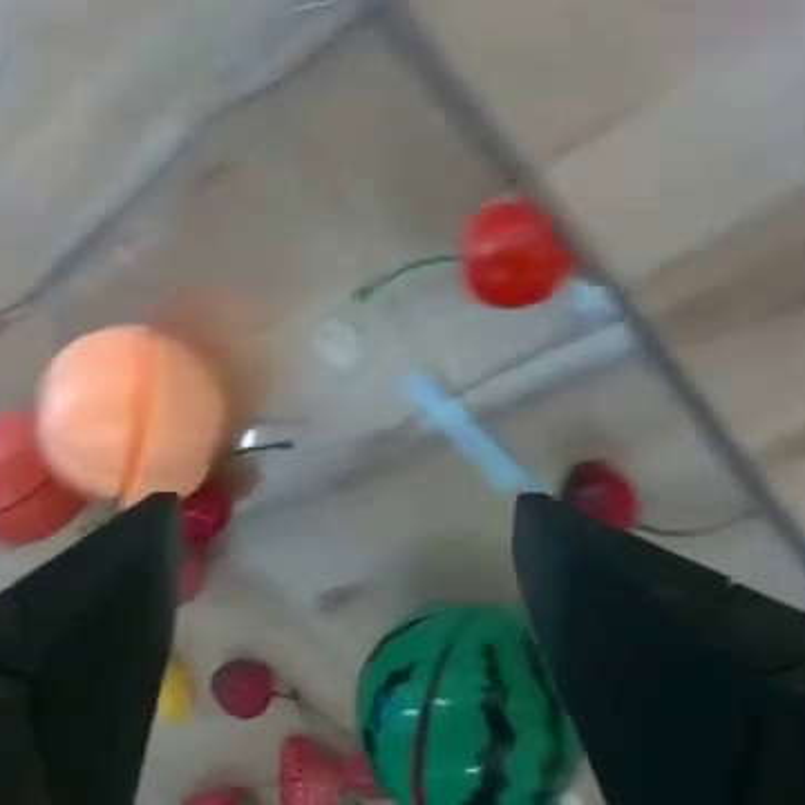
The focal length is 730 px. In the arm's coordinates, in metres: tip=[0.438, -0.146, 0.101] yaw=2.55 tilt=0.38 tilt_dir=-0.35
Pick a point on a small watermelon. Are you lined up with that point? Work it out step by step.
Small watermelon: pixel (466, 714)
Where the gripper would land: (479, 315)
Error right in the image: about 0.014 m
Error up in the image: about -0.084 m
Image right, in the arm's axes = (cos(yaw), sin(yaw)) = (cos(2.55), sin(2.55)) = (-0.830, 0.558)
Image up, in the arm's axes = (-sin(yaw), cos(yaw)) = (-0.558, -0.830)
Move = error right * image right + error up * image up = 0.014 * (-0.830, 0.558) + (-0.084) * (-0.558, -0.830) = (0.035, 0.078) m
Target = tip + move = (0.438, -0.146) + (0.035, 0.078) = (0.473, -0.068) m
Distance to move = sqrt(0.035^2 + 0.078^2) = 0.085 m
Lined up (within 0.02 m)? 0.085 >= 0.02, so no
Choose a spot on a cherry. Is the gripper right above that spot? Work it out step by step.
Cherry: pixel (513, 253)
Where the gripper would land: (479, 315)
Error right in the image: about 0.009 m
Error up in the image: about 0.023 m
Image right, in the arm's axes = (cos(yaw), sin(yaw)) = (cos(2.55), sin(2.55)) = (-0.830, 0.558)
Image up, in the arm's axes = (-sin(yaw), cos(yaw)) = (-0.558, -0.830)
Move = error right * image right + error up * image up = 0.009 * (-0.830, 0.558) + 0.023 * (-0.558, -0.830) = (-0.020, -0.014) m
Target = tip + move = (0.438, -0.146) + (-0.020, -0.014) = (0.418, -0.160) m
Distance to move = sqrt((-0.020)^2 + (-0.014)^2) = 0.024 m
Lined up (within 0.02 m)? 0.024 >= 0.02, so no
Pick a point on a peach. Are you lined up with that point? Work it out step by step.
Peach: pixel (128, 414)
Where the gripper would land: (479, 315)
Error right in the image: about -0.080 m
Error up in the image: about -0.021 m
Image right, in the arm's axes = (cos(yaw), sin(yaw)) = (cos(2.55), sin(2.55)) = (-0.830, 0.558)
Image up, in the arm's axes = (-sin(yaw), cos(yaw)) = (-0.558, -0.830)
Move = error right * image right + error up * image up = -0.080 * (-0.830, 0.558) + (-0.021) * (-0.558, -0.830) = (0.078, -0.027) m
Target = tip + move = (0.438, -0.146) + (0.078, -0.027) = (0.516, -0.173) m
Distance to move = sqrt(0.078^2 + (-0.027)^2) = 0.083 m
Lined up (within 0.02 m)? 0.083 >= 0.02, so no
